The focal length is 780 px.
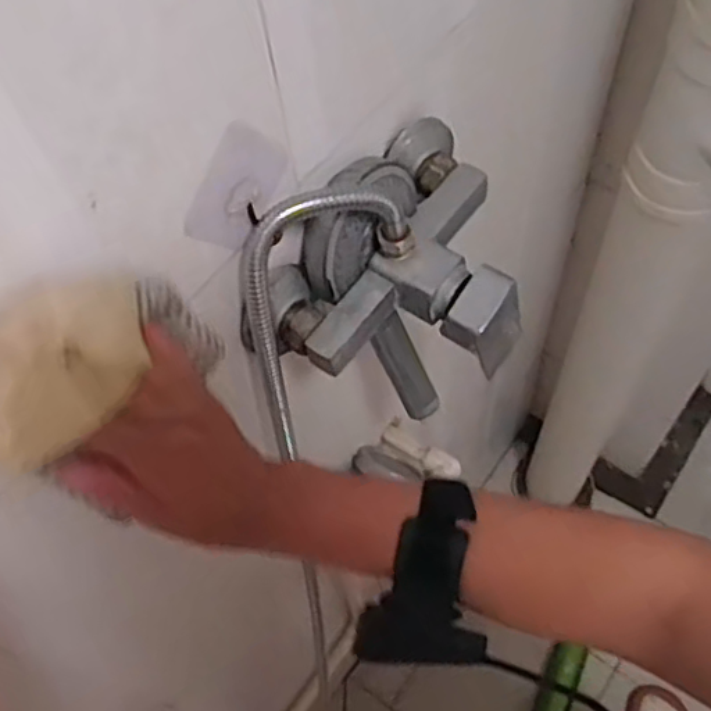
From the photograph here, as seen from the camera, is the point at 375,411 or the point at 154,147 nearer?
the point at 154,147

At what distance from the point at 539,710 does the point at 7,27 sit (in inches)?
54.18

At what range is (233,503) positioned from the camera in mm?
407

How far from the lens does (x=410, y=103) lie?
20.41 inches

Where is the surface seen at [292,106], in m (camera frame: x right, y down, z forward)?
(-0.033, -0.130, 0.417)

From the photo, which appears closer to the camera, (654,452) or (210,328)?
(210,328)

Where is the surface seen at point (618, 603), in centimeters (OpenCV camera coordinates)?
(13.1, 12.4, 37.9)

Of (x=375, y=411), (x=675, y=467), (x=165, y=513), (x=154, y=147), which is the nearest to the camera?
(x=154, y=147)

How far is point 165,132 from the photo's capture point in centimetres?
35.2

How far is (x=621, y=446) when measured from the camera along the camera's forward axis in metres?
1.548

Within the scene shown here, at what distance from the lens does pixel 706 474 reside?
1805 mm

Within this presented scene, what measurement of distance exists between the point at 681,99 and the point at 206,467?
54.4 centimetres

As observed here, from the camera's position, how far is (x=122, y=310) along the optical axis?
32.2 centimetres

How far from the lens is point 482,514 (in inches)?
16.14

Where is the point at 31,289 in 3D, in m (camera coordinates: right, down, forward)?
(-0.134, -0.027, 0.326)

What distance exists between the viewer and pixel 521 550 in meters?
0.398

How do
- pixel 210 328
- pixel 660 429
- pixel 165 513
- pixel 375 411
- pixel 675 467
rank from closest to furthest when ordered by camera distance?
pixel 165 513 → pixel 210 328 → pixel 375 411 → pixel 660 429 → pixel 675 467

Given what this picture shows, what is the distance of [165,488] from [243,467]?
49mm

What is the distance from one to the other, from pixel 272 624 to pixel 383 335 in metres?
0.781

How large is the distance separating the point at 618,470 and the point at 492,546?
129.3 cm

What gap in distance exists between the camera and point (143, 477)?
1.239 feet

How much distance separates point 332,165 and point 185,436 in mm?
190

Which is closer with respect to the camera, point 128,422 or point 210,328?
point 128,422
